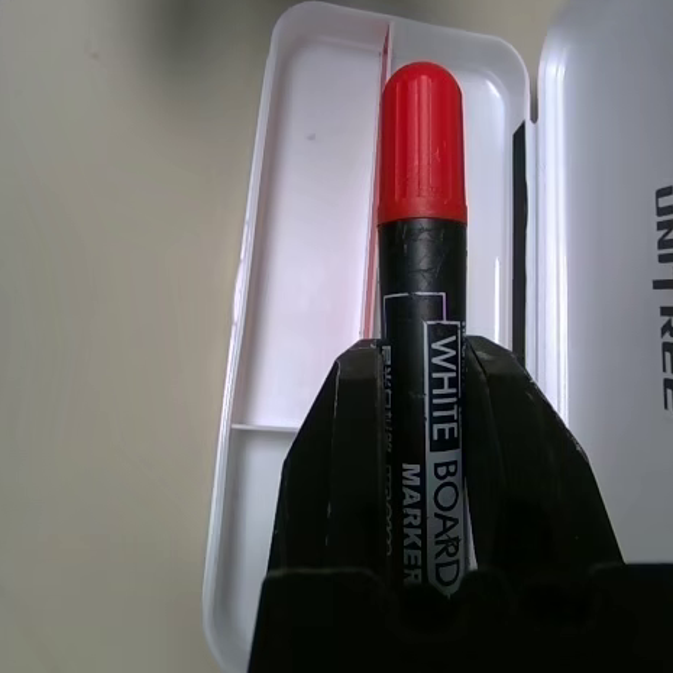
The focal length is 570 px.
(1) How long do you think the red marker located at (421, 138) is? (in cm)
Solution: ~9.6 centimeters
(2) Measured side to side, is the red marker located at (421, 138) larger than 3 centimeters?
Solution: no
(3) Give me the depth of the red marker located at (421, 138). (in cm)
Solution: ~10.7 centimeters
